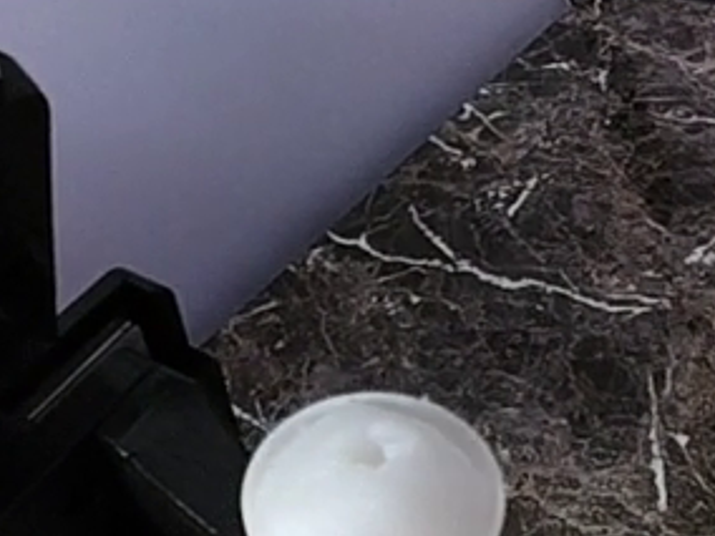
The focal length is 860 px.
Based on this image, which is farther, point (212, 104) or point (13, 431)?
point (212, 104)

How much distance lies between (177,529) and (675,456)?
1.135ft

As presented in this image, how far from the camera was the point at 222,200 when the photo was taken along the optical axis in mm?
679

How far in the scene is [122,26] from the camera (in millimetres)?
585

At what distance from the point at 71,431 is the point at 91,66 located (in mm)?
496

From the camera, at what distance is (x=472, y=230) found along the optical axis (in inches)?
24.10

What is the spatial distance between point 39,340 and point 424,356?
1.483ft

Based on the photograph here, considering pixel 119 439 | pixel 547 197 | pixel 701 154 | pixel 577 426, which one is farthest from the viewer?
pixel 547 197

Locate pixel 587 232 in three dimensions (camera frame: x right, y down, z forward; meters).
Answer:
(0.152, -0.022, 0.556)

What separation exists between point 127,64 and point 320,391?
269 mm

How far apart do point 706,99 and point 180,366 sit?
0.52 meters

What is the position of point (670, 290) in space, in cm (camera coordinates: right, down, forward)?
(18.6, 1.6, 49.2)

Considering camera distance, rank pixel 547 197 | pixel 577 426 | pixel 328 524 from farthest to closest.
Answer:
pixel 547 197, pixel 577 426, pixel 328 524

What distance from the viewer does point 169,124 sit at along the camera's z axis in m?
0.63

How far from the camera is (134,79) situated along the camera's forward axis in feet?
1.98

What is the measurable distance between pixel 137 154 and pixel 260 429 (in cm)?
22.3

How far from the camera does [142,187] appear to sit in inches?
25.09

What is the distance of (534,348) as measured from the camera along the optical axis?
0.51 metres

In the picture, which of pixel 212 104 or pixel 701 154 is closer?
pixel 701 154

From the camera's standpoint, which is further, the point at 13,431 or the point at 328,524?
the point at 13,431

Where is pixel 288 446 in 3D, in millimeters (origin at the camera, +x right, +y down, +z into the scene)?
(-5, 14, 68)

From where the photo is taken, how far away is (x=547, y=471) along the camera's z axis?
450 mm

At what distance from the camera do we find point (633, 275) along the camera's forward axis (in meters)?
0.51
